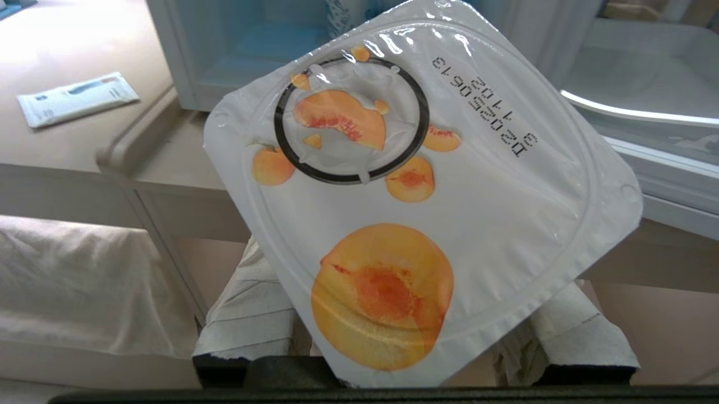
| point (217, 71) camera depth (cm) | 44.7 |
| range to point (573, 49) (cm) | 29.8 |
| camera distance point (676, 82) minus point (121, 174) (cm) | 21.1 |
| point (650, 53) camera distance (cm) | 65.9 |
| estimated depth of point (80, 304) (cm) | 75.1 |
